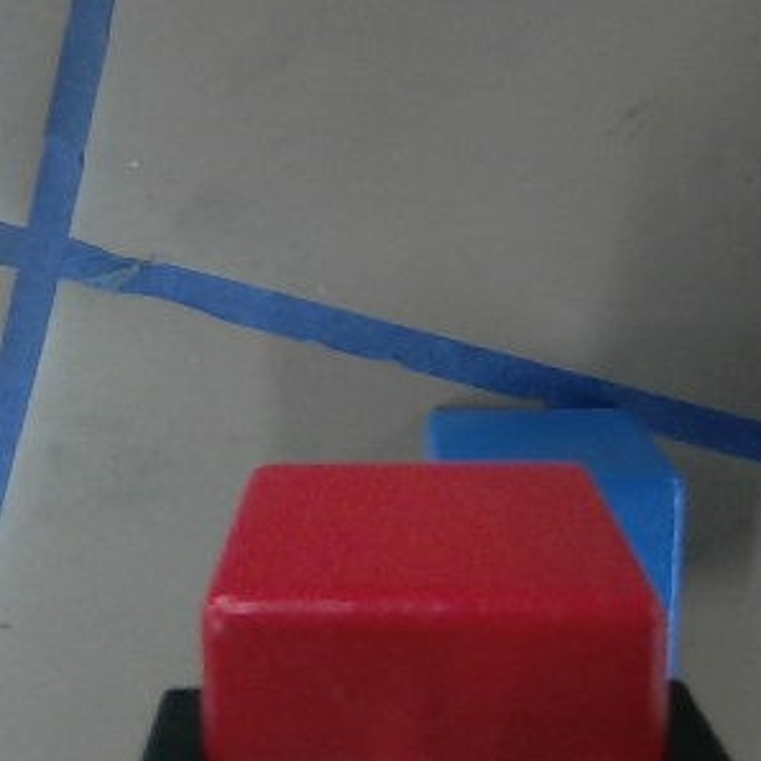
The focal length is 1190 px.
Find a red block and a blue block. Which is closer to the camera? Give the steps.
Red block: at (437, 639), depth ≈ 12.9 cm
Blue block: at (637, 476), depth ≈ 23.9 cm
Comparison: 12.9 < 23.9
Closer: red block
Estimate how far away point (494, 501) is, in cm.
15.6
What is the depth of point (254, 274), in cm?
28.0
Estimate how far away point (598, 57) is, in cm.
27.0
